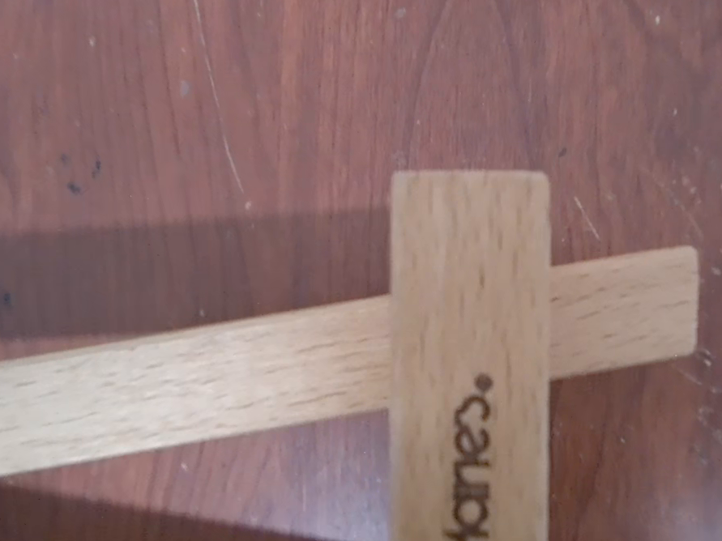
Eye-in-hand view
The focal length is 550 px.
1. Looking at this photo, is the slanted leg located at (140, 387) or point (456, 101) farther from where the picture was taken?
Point (456, 101), by depth.
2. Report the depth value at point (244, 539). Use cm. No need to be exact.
Its depth is about 14 cm.
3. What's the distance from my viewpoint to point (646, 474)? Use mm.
That's 112 mm.
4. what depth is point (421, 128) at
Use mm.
Looks like 136 mm.
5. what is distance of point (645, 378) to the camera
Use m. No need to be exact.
Around 0.11 m.
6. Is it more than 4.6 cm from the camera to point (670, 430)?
yep
